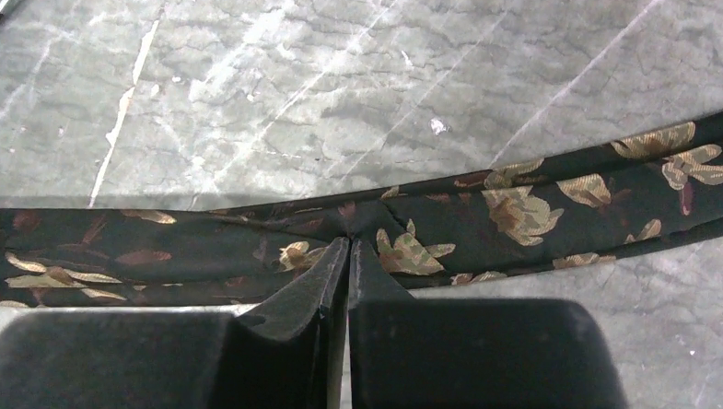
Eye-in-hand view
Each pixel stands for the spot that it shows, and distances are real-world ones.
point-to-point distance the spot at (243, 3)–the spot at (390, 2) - 5.7cm
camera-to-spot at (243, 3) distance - 15.3cm
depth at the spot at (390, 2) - 15.6cm
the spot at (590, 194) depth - 16.8cm
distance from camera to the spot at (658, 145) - 16.9cm
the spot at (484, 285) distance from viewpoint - 17.3cm
